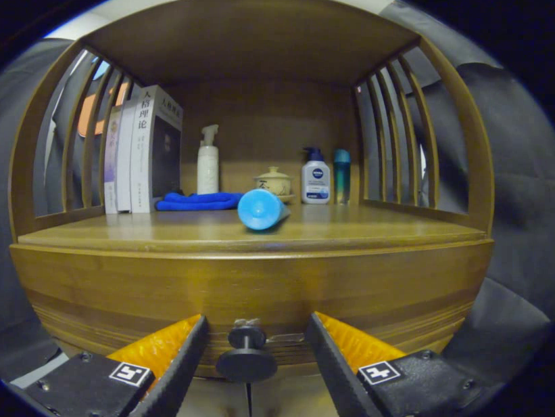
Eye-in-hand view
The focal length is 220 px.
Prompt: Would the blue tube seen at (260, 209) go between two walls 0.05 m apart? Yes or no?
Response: Yes.

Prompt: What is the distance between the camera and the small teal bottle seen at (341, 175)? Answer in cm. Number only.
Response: 44.9

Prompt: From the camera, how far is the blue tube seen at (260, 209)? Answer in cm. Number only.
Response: 15.8

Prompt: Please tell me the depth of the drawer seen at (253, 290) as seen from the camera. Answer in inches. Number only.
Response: 5.2

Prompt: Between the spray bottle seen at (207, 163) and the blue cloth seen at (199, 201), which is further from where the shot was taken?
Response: spray bottle

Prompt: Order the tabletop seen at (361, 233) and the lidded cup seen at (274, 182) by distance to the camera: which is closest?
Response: tabletop

